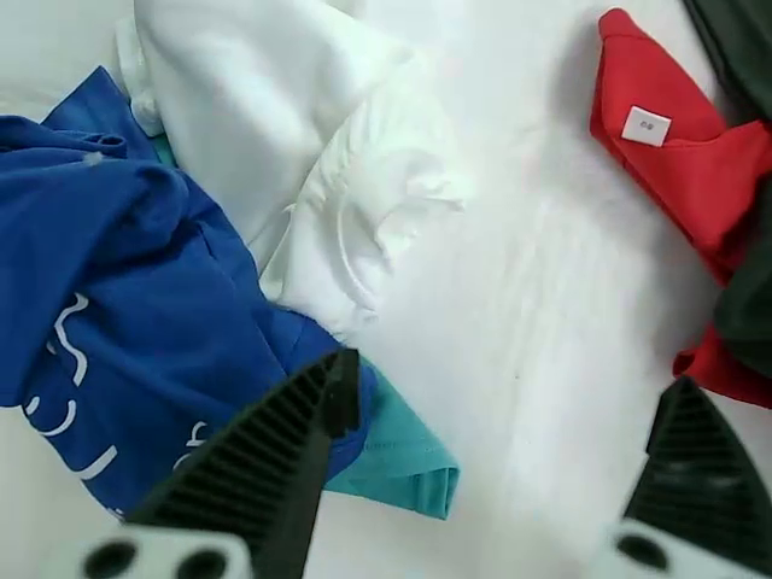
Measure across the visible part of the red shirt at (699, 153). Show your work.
Physical span ≈ 9.4 cm
Endpoints: (603, 42), (753, 216)
Span in pixels = sqrt((753 - 603)^2 + (216 - 42)^2) = 230 px
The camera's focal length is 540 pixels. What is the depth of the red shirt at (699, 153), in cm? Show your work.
Distance from the camera = focal length * physical span / span in pixels = 540 * 9.4 / 230 = 22.1 cm
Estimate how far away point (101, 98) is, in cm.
25.5
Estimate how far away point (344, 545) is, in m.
0.289
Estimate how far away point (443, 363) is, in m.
0.269
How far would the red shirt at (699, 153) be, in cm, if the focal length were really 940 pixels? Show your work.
Distance from the camera = focal length * physical span / span in pixels = 940 * 9.4 / 230 = 38.4 cm
